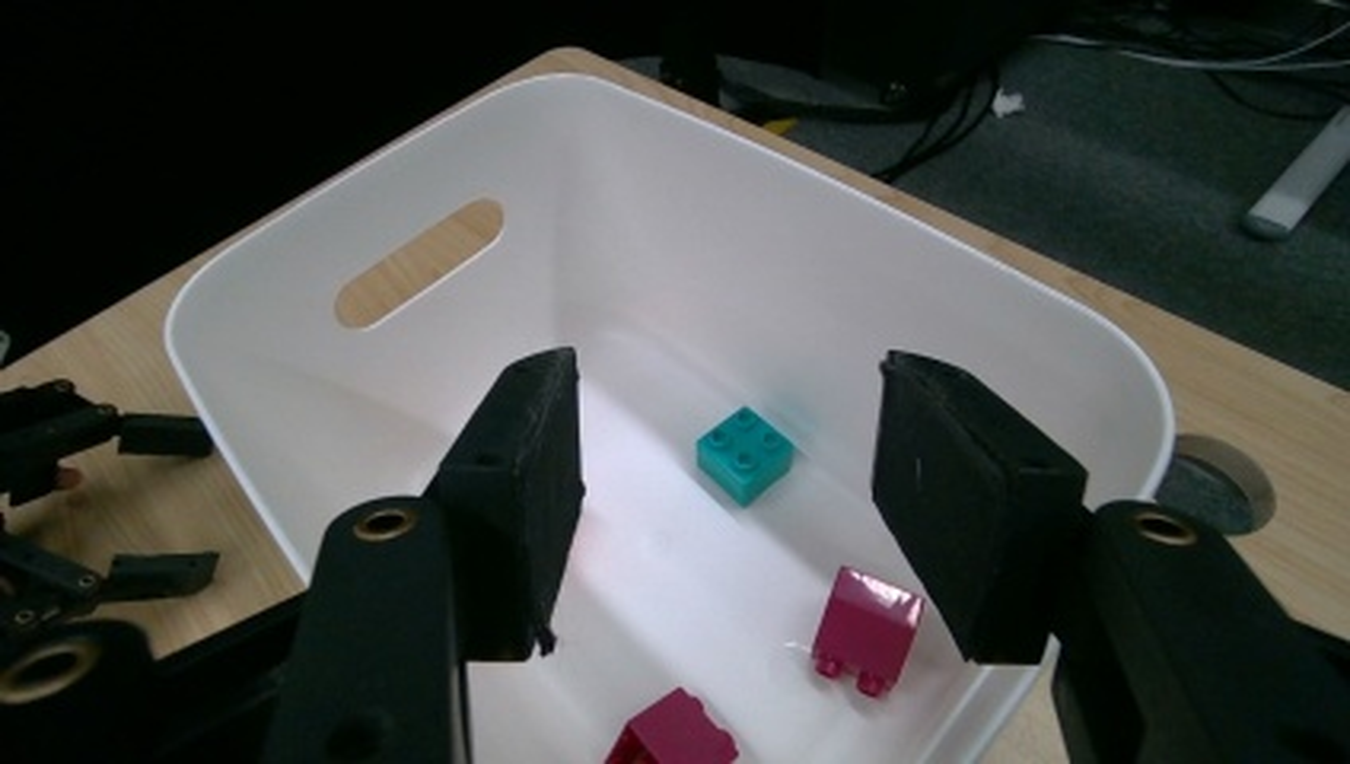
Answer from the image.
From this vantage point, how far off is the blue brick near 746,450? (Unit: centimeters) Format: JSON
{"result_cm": 30.1}
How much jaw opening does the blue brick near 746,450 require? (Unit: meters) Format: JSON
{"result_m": 0.033}
